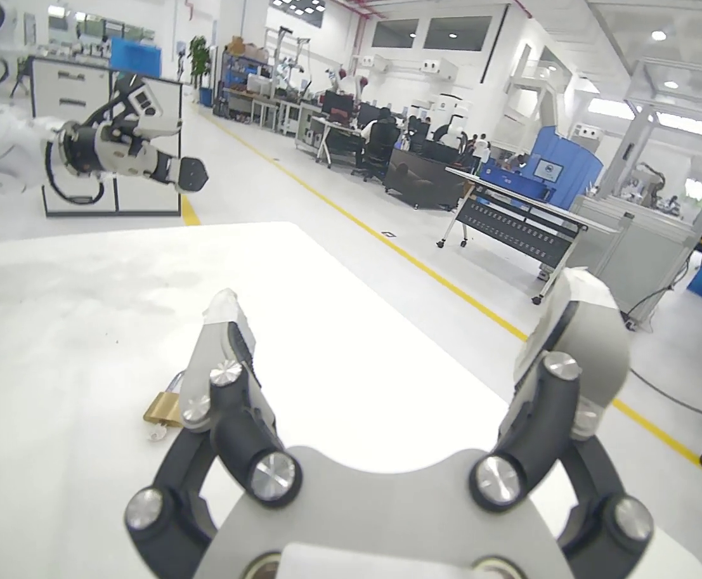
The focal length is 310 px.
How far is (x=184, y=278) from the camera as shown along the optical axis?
1.817 ft

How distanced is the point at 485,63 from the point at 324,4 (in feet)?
11.635

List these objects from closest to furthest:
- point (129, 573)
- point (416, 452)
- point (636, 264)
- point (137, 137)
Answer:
point (129, 573), point (416, 452), point (137, 137), point (636, 264)

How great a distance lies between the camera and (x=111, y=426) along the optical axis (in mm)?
317

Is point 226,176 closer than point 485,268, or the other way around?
point 485,268

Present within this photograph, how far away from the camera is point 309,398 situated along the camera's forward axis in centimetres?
39.3

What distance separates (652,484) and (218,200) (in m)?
3.379

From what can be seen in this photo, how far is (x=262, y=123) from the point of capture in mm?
5914

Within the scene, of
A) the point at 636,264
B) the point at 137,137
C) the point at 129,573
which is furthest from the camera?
the point at 636,264

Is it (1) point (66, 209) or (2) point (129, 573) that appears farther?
(1) point (66, 209)

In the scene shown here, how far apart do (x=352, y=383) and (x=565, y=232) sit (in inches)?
107.05

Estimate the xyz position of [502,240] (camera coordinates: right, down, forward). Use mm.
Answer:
(1444, -461, 2718)

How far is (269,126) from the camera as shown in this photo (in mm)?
6114

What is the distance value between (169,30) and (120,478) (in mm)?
7426

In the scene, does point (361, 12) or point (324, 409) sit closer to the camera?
point (324, 409)

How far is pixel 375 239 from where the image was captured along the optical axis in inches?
114.44

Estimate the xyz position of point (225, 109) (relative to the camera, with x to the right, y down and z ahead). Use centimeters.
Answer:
(-241.3, -346.6, 571.8)

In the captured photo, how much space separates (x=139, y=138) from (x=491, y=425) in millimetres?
628

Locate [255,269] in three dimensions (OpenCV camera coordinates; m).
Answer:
(-0.188, -0.039, 0.624)

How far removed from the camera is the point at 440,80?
5557mm

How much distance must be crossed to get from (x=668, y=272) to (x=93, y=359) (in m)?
3.425

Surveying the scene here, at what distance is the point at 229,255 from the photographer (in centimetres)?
65.0

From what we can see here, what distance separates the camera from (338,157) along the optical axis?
17.365 ft
